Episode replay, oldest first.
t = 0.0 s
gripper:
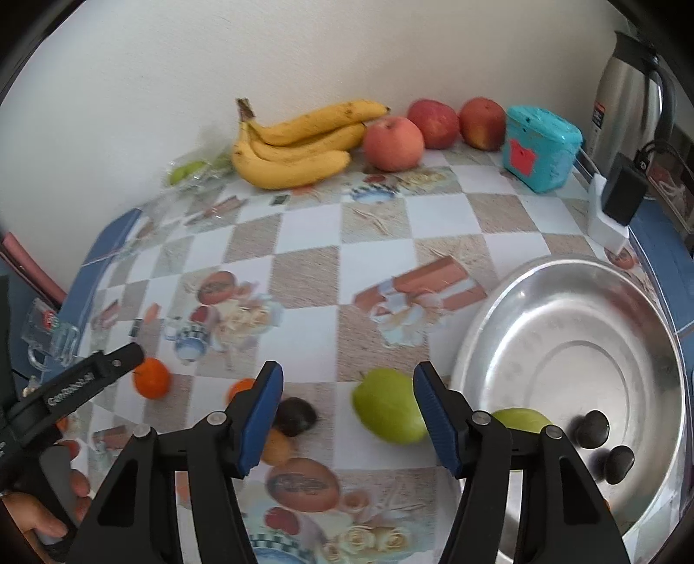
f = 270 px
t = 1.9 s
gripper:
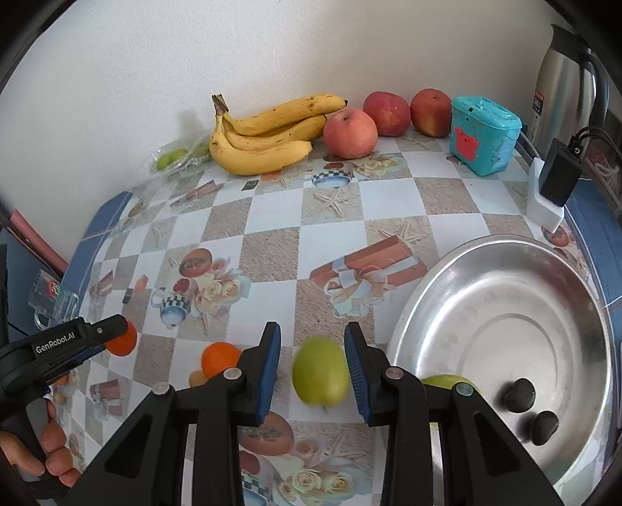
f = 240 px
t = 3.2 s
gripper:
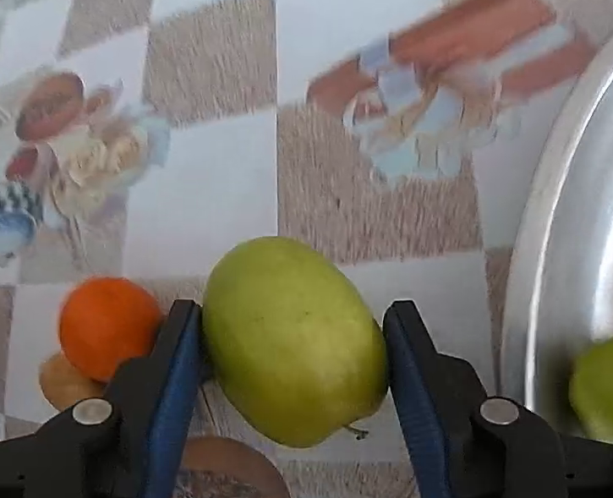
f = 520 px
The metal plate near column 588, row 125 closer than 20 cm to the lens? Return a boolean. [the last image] True
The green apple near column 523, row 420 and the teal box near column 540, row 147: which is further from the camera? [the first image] The teal box
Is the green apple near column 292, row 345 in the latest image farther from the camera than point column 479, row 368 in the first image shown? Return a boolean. False
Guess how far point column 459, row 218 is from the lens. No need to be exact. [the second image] 21 cm
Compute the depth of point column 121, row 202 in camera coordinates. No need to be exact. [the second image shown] 46 cm
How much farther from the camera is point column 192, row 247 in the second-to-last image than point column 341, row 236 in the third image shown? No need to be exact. 11 cm
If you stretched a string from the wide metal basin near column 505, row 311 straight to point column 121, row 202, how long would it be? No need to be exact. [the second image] 76 cm
